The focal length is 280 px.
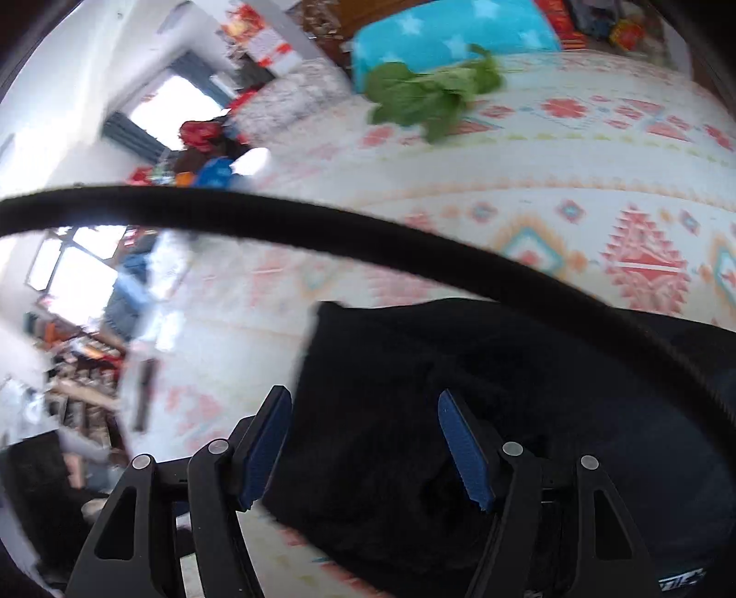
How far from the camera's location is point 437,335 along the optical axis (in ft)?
0.585

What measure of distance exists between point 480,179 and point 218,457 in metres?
0.273

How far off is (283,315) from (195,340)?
214 mm

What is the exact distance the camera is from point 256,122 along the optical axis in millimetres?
673

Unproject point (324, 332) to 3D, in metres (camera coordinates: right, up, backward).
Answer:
(-0.032, -0.013, -0.234)

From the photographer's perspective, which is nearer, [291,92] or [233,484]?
[233,484]

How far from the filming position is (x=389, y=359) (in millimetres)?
192

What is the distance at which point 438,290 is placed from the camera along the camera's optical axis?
0.207 meters

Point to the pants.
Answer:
[460,391]

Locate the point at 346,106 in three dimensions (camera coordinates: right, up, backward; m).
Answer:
(-0.037, 0.436, -0.467)

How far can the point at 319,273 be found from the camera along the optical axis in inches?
11.26

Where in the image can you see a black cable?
[321,229]

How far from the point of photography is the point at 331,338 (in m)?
0.228

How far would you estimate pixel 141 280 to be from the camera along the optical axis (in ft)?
3.091

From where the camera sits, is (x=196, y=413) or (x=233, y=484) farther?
(x=196, y=413)

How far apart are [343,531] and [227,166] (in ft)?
2.697

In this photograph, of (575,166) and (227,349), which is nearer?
(575,166)

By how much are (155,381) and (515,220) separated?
0.635 m

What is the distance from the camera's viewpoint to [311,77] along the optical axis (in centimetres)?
51.7
